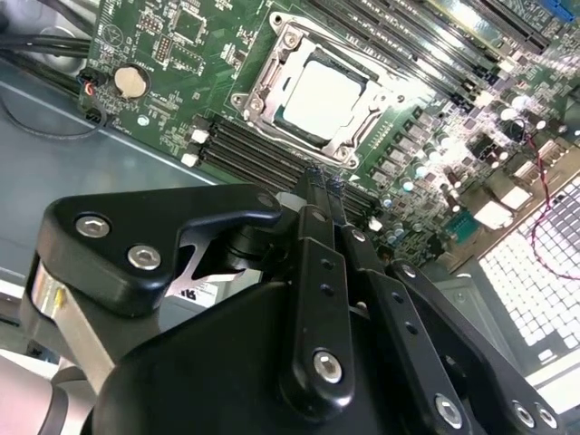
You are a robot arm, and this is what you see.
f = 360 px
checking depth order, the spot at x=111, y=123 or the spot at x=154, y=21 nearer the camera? The spot at x=154, y=21.
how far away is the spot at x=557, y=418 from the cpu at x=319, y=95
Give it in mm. 199 millimetres.
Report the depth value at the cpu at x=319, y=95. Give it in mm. 231 millimetres.
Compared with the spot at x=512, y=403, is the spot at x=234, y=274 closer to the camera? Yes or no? No.
